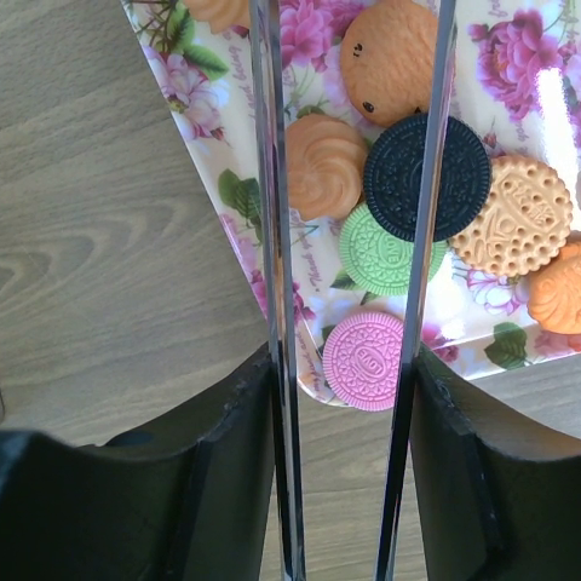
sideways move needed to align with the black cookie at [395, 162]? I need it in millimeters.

19 mm to the right

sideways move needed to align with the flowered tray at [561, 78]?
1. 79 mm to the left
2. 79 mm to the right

2.

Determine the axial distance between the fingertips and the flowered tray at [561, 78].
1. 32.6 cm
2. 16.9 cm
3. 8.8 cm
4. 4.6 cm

3.

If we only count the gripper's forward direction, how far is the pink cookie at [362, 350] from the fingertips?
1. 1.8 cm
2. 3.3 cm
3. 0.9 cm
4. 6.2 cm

2.

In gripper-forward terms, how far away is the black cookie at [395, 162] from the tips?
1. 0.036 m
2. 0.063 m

2.

